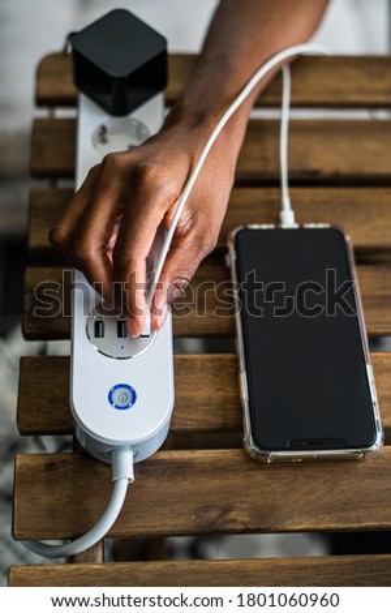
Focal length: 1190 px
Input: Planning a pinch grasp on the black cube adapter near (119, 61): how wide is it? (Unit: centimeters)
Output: about 6.1 centimeters
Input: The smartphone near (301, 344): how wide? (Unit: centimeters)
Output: about 7.2 centimeters
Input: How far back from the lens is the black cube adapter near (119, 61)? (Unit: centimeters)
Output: about 72.3 centimeters
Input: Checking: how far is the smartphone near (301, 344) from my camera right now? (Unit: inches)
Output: about 26.6 inches
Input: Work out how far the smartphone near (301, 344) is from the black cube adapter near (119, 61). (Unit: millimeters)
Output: about 207 millimeters
